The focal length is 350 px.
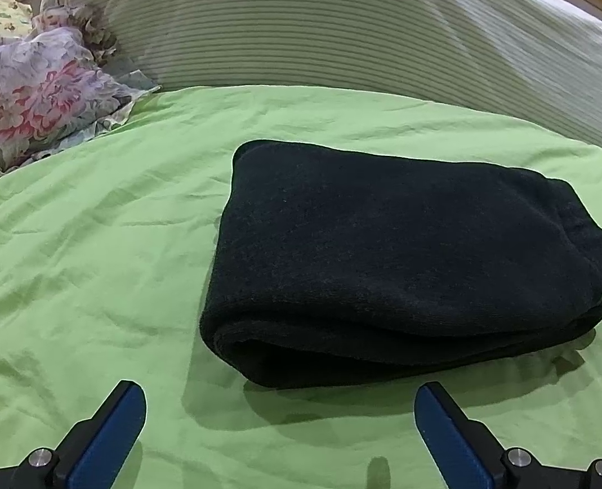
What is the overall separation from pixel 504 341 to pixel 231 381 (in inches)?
5.72

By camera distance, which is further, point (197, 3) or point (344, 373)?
point (197, 3)

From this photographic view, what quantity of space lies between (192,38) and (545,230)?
596 mm

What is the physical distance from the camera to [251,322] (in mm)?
135

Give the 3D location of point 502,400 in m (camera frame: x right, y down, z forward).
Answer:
(0.120, 0.087, 0.164)

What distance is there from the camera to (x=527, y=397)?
0.165 m

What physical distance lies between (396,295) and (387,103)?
1.420ft

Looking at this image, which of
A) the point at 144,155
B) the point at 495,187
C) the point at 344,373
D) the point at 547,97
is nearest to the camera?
the point at 344,373

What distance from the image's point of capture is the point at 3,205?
0.303 meters

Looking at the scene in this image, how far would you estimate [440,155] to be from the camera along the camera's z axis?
1.247 feet

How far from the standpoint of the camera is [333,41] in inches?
19.86

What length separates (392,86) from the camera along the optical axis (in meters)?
0.541

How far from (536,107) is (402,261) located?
2.021 ft

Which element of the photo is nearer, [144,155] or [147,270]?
[147,270]

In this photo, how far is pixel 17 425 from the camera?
0.121m

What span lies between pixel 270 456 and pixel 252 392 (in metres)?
0.035

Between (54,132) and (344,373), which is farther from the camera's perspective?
(54,132)

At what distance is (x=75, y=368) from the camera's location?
0.514 ft

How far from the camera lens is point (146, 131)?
455 mm

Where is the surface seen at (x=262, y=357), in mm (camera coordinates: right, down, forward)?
(-18, 53, 158)

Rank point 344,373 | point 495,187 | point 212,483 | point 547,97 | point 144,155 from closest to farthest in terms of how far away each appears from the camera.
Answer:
1. point 212,483
2. point 344,373
3. point 495,187
4. point 144,155
5. point 547,97

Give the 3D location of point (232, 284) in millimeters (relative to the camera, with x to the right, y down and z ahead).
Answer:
(-29, 17, 146)

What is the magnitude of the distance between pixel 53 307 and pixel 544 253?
0.325 meters
